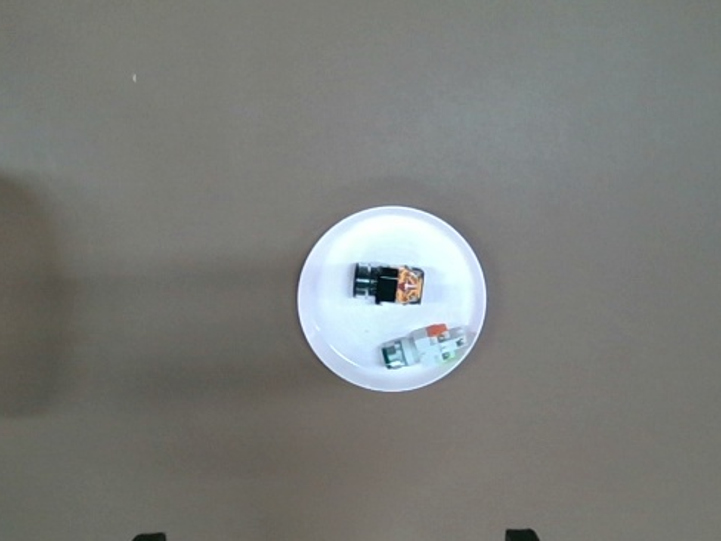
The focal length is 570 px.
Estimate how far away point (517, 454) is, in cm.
61.6
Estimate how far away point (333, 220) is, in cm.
56.1
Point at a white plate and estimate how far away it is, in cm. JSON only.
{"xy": [346, 330], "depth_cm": 58.2}
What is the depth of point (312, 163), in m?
0.548
